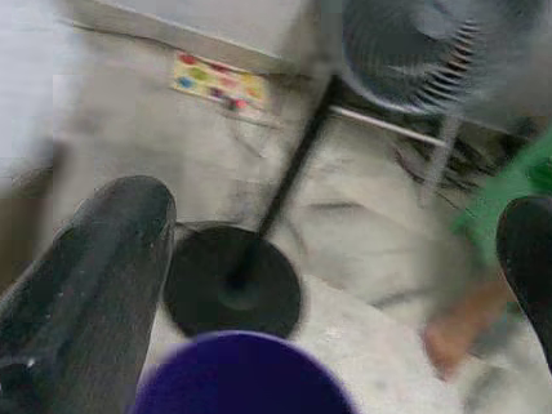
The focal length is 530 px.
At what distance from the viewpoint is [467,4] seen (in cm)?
53.1

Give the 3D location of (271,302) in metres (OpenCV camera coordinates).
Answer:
(-0.008, 0.182, 1.023)

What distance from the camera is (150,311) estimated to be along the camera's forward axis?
9.3cm

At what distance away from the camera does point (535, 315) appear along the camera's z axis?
0.090m

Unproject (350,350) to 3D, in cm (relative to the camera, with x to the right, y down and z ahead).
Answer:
(14.6, 28.1, 104.5)

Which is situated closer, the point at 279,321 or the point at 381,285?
the point at 279,321

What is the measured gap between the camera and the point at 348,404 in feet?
2.049

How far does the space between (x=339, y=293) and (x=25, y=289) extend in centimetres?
109.7

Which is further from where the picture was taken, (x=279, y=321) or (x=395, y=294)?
(x=395, y=294)

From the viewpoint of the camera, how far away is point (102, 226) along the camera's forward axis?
7.9cm

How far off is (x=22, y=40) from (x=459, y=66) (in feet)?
1.587

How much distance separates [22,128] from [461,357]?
3.532 feet

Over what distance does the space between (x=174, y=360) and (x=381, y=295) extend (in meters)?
0.677

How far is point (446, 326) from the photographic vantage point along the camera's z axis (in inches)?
44.56

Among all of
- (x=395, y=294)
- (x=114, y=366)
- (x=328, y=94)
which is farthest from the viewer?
(x=395, y=294)

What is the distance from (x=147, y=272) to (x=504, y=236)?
6.7 centimetres

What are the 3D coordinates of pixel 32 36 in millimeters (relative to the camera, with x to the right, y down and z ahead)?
(-104, -73, 228)

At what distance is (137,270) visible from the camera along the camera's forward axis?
81mm

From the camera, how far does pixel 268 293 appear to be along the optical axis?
1034mm

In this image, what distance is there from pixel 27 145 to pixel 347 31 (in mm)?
403

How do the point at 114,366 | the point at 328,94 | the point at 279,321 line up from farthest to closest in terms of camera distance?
the point at 279,321 → the point at 328,94 → the point at 114,366

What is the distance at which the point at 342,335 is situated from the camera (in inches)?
41.82

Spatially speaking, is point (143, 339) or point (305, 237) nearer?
point (143, 339)
